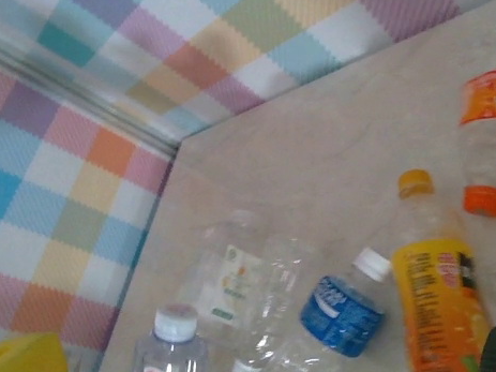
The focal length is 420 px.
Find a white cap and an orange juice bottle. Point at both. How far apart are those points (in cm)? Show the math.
White cap: at (176, 320), depth ≈ 31.5 cm
Orange juice bottle: at (447, 328), depth ≈ 28.0 cm
Gap in the image plane ≈ 18.9 cm
Depth gap = 31.5 − 28.0 = 3.5 cm
Straight-line distance = √(gap in the image plane² + depth gap²) = √(18.9² + 3.5²) = 19.2 cm
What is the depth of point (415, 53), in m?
0.50
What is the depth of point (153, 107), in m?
0.86
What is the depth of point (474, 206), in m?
0.34
